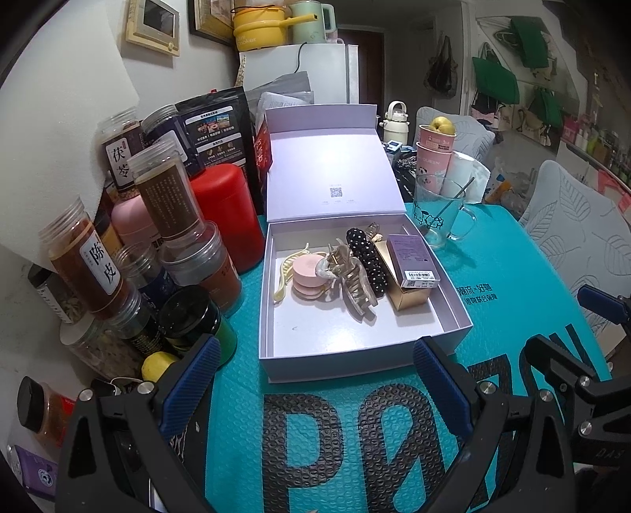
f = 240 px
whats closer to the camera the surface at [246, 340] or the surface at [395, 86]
The surface at [246, 340]
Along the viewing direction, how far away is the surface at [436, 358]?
8.6cm
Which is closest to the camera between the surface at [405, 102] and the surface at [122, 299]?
The surface at [122, 299]
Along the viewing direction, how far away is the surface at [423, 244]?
31.0cm
